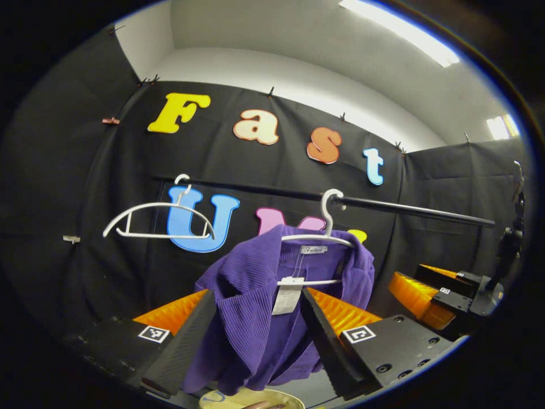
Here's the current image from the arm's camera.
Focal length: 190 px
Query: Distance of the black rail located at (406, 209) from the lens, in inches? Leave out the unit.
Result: 9.9
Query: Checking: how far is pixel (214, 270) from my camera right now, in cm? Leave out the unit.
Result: 23.5
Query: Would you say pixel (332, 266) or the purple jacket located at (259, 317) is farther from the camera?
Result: pixel (332, 266)
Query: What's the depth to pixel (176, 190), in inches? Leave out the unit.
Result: 28.2
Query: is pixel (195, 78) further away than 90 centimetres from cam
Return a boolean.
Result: true
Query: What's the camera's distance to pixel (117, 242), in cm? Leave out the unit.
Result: 62.0
